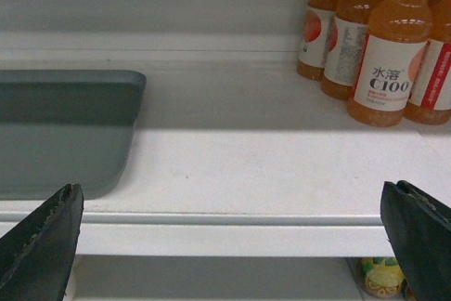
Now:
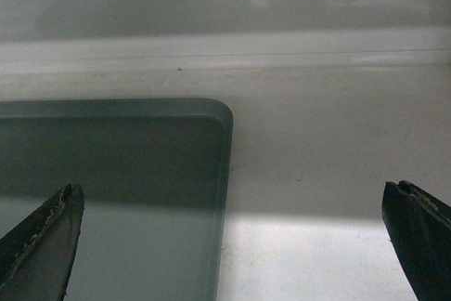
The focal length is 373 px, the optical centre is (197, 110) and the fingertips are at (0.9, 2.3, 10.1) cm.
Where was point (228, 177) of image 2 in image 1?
[139, 111]
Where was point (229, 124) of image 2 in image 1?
[143, 84]
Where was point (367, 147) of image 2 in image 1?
[233, 98]
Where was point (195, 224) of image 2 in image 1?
[112, 135]
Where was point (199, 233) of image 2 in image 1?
[115, 139]
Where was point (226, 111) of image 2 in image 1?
[141, 77]
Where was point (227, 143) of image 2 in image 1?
[140, 95]
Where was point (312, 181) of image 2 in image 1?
[197, 116]
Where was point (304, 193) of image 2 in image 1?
[192, 121]
